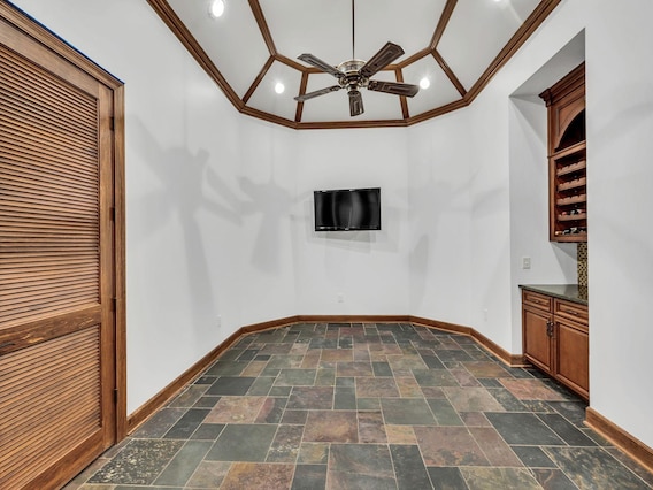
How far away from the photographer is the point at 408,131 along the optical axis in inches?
183

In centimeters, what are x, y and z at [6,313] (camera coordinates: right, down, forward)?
(-149, 32, 139)

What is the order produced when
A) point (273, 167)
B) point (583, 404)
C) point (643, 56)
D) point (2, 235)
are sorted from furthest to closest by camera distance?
point (273, 167) → point (583, 404) → point (643, 56) → point (2, 235)

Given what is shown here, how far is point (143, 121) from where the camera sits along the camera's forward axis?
2252 millimetres

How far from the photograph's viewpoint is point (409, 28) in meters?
3.20

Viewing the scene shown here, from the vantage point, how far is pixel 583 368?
2.27 meters

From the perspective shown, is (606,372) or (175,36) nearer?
(606,372)

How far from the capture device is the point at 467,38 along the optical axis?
10.2ft

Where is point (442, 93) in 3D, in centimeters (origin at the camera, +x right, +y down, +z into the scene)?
(159, -207, 398)

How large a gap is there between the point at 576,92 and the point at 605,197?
4.45 ft

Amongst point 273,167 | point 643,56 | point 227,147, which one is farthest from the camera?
point 273,167

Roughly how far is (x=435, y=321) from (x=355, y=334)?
1227 mm

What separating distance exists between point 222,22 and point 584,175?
12.5 feet

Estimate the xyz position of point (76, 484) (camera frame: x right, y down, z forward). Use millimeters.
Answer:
(-1386, 1330, 1646)

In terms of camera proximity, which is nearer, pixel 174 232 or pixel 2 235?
pixel 2 235

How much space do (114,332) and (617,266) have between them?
329cm

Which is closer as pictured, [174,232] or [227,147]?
[174,232]

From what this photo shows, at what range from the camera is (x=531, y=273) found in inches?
120

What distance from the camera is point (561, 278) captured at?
3.03 meters

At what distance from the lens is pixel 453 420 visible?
7.00 feet

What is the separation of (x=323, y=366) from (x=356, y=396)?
664 millimetres

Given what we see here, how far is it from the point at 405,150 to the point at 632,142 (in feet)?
10.3

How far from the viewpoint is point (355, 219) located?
458cm
